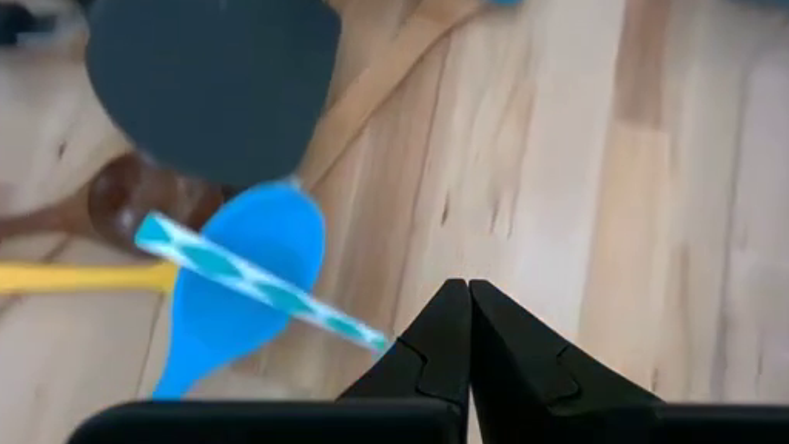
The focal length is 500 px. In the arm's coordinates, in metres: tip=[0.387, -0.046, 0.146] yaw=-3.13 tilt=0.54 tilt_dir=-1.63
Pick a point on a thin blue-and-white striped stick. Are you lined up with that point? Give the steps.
Thin blue-and-white striped stick: at (259, 282)
Spot straight below the gripper: (429, 304)
Gap right in the image ≈ -0.077 m
Gap up in the image ≈ 0.009 m
Image right, in the arm's axes = (cos(yaw), sin(yaw)) = (cos(-3.13), sin(-3.13)) = (-1.000, -0.012)
Image up, in the arm's axes = (-sin(yaw), cos(yaw)) = (0.012, -1.000)
Move = gap right · image right + gap up · image up = -0.077 · (-1.000, -0.012) + 0.009 · (0.012, -1.000) = (0.077, -0.008) m
Goal = tip + move = (0.387, -0.046) + (0.077, -0.008) = (0.464, -0.054) m
Distance to move = √(0.077² + (-0.008)²) = 0.077 m
Lined up (within 0.02 m)? 0.077 ≥ 0.02, so no
